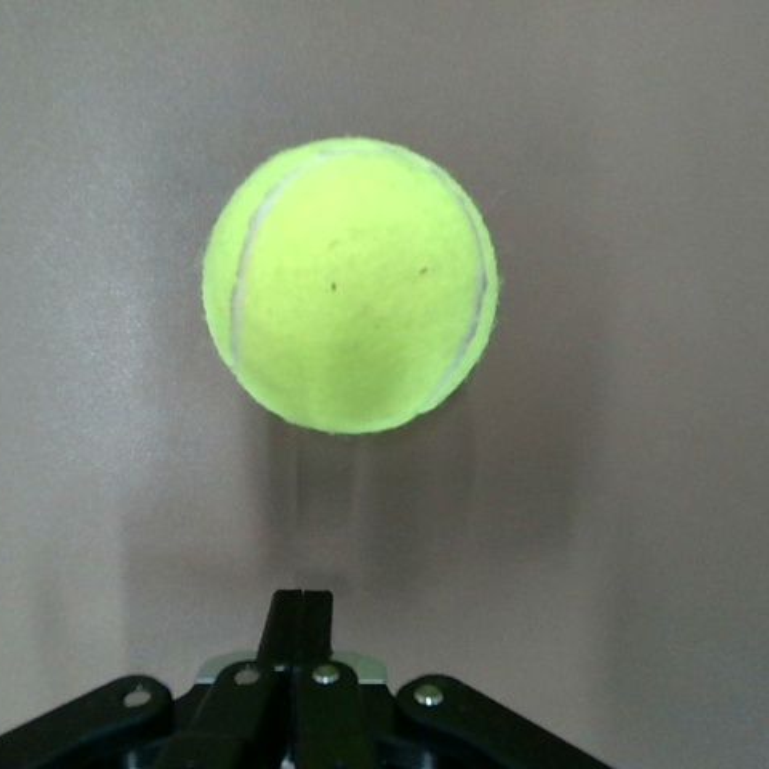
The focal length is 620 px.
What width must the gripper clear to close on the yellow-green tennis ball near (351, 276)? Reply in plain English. I'd estimate 2.2 in.
